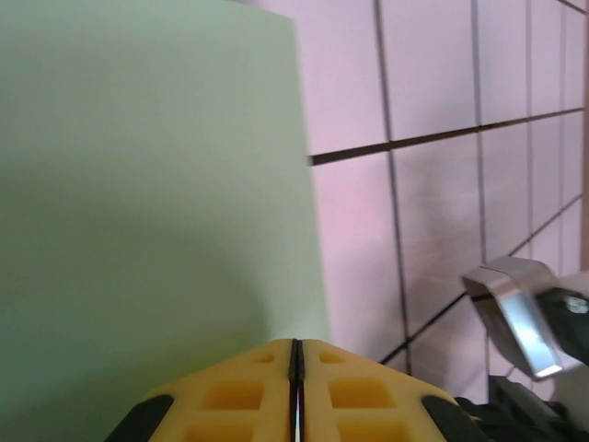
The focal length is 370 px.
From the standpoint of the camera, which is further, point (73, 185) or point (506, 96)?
point (506, 96)

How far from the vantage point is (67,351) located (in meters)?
0.082

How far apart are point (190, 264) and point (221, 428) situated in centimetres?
5.0

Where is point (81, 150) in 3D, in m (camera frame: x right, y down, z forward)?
(-0.048, -0.016, 0.081)

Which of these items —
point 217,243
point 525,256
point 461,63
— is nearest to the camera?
point 217,243

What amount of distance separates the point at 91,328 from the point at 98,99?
0.053 metres

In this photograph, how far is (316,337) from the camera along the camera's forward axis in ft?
0.461

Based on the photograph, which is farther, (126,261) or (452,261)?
(452,261)

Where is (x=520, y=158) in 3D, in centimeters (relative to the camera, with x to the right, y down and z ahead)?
(18.0, -5.1, 28.6)

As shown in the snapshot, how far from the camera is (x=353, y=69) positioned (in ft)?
0.482

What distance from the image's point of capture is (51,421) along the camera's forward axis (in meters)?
0.081

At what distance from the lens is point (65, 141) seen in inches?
3.12

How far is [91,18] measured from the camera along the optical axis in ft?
0.273

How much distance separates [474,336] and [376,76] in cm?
18.7

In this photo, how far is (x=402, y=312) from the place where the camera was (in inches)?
7.20

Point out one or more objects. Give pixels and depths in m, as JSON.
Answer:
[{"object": "green paper", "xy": [137, 183], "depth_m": 0.090}]

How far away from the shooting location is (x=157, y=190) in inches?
3.69

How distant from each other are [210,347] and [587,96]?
515 mm
